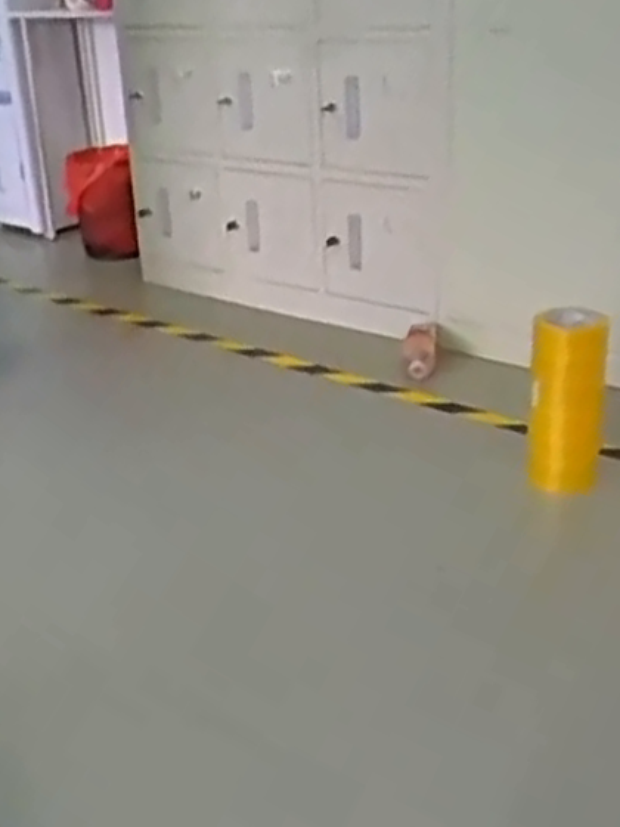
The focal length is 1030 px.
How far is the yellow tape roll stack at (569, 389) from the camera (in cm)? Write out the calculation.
Opposite edges: (572, 307), (563, 494)
Real size ≈ 28.0 cm
Size in pixels = √((572 - 563)² + (494 - 307)²) = 187 px
Distance from the camera = focal length × real size / size in pixels = 1030 × 28.0 / 187 = 154.2 cm
